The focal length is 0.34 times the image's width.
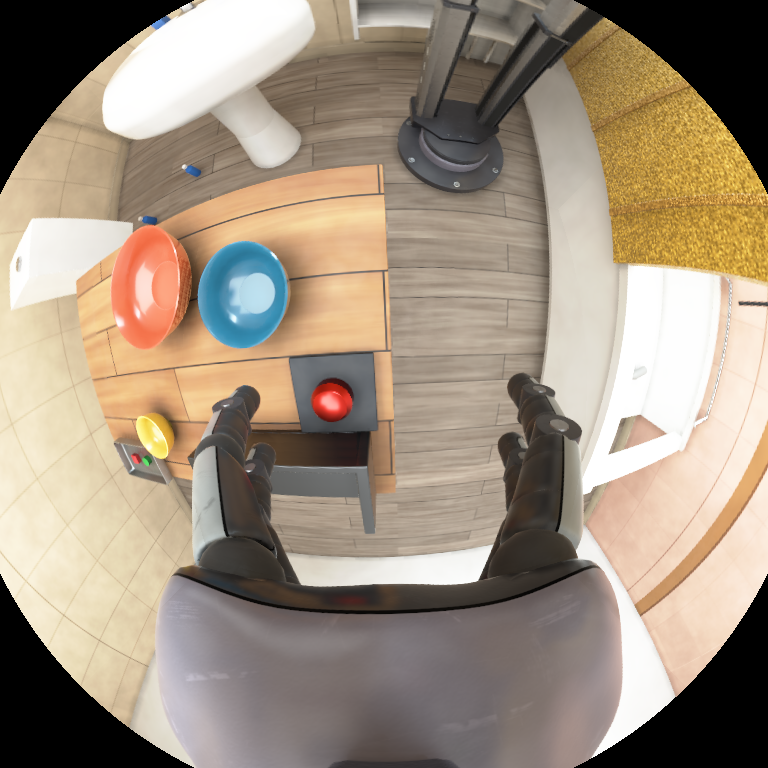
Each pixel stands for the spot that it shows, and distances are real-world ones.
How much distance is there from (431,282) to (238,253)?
92.4 centimetres

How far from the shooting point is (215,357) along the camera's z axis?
0.290m

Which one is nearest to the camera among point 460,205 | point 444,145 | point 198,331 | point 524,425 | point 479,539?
point 524,425

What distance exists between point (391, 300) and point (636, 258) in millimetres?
924

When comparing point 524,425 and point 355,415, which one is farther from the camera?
point 355,415

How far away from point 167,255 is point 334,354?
0.276m

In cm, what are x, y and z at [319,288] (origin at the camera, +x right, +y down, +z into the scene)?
(-7.1, -10.5, 26.5)

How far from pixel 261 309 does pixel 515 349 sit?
3.810ft

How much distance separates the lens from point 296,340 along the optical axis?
28.6 centimetres

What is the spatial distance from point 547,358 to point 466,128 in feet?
3.485

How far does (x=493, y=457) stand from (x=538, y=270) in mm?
1031

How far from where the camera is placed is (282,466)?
0.256m

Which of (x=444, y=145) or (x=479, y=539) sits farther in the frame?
(x=479, y=539)

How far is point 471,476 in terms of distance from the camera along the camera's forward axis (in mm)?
1399

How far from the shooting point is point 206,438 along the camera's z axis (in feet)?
0.241

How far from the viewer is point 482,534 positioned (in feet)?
5.347

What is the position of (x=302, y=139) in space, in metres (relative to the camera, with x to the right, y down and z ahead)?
(-0.370, -1.110, 0.754)

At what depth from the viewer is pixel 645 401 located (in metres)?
1.104

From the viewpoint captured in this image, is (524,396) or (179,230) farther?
(179,230)

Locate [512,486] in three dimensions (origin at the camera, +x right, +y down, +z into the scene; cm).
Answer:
(5.8, 4.6, 10.0)

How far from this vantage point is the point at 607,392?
616 millimetres

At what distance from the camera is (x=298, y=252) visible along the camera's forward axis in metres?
0.249

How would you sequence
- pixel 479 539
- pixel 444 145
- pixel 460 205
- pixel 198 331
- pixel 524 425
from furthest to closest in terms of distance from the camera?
pixel 479 539 > pixel 460 205 > pixel 444 145 > pixel 198 331 > pixel 524 425
